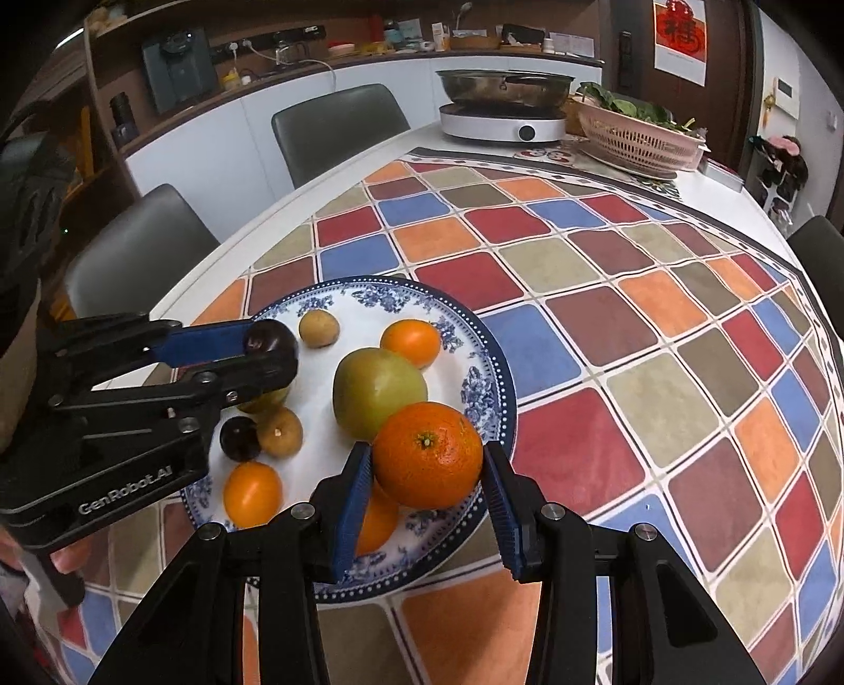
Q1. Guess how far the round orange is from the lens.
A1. ~4.1 in.

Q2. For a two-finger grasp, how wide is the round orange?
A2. ~1.5 in.

